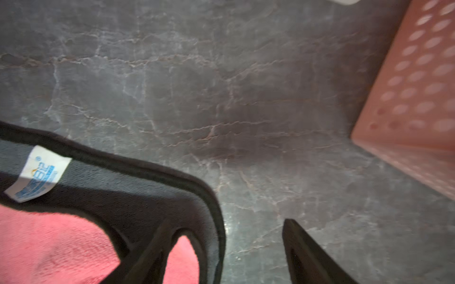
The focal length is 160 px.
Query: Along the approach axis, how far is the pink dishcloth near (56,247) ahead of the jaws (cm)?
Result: 2.0
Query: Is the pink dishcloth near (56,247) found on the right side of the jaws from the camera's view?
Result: No.
